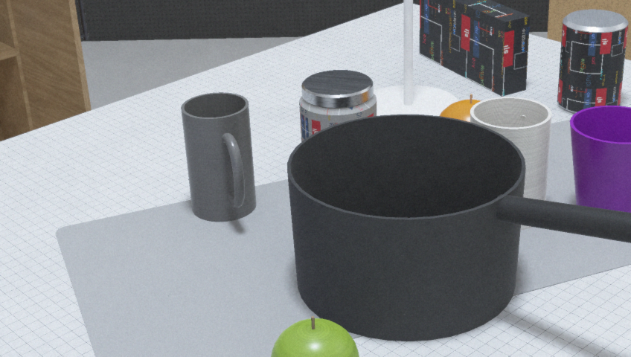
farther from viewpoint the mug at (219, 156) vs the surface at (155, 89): surface at (155, 89)
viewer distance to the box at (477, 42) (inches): 51
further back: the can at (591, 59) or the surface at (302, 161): can at (591, 59)
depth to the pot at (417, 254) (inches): 31
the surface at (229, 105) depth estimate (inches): 40
